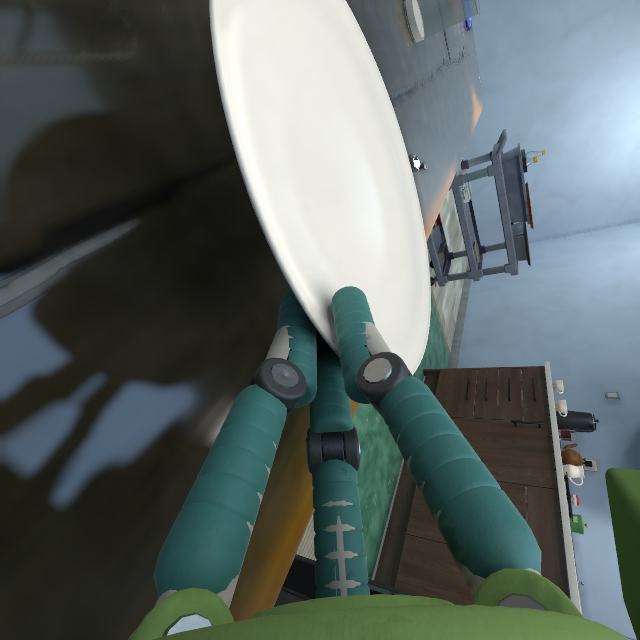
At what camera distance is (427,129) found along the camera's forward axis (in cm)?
65.7

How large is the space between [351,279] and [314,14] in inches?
4.99

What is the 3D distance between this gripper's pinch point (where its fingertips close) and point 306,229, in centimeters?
4.1

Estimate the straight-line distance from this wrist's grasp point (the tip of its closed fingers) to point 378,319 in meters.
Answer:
0.06

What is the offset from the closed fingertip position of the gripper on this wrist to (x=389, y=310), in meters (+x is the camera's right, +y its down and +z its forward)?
(0.038, -0.009, 0.065)

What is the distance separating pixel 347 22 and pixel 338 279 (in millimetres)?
145

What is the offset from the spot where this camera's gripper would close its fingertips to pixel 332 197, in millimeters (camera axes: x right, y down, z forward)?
(4, -62, 31)

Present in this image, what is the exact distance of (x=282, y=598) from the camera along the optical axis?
470mm

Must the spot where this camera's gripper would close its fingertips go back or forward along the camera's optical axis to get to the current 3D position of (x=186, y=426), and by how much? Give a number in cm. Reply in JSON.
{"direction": "forward", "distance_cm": 3.3}

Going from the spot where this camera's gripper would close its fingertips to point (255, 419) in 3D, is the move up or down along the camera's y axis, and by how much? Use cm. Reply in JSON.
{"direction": "down", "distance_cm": 1.9}

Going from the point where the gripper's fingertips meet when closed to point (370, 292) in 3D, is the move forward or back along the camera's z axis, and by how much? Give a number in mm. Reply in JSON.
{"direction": "forward", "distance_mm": 52}

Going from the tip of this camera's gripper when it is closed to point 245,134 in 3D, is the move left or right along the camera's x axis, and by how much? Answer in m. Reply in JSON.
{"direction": "left", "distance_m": 0.024}

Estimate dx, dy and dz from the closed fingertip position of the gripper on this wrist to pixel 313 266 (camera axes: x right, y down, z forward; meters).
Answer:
(-0.004, -0.024, 0.002)

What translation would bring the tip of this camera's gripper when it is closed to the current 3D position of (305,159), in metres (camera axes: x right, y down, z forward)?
(-0.008, -0.072, 0.015)

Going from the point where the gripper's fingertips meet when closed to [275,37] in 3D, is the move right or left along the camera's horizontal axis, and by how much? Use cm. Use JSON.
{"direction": "left", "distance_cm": 1.9}

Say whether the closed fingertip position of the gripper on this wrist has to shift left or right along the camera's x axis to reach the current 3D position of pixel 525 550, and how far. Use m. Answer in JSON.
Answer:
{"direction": "right", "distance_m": 0.030}

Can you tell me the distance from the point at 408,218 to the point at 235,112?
17.8 centimetres

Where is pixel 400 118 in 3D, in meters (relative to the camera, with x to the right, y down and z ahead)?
(0.122, -0.304, 0.514)

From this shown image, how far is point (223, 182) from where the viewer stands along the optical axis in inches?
7.86

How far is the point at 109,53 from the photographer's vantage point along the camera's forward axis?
151 mm
